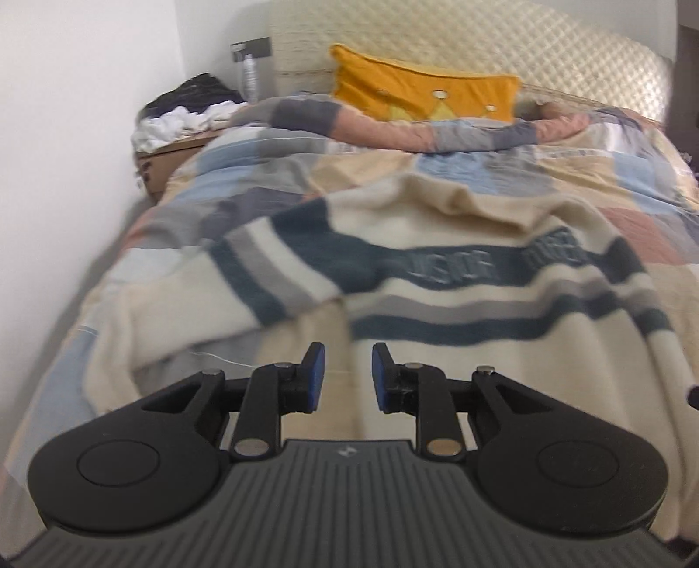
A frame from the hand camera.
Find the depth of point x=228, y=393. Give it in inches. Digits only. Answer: 3.5
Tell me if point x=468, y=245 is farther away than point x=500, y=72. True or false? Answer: False.
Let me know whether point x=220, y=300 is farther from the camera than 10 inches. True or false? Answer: True.
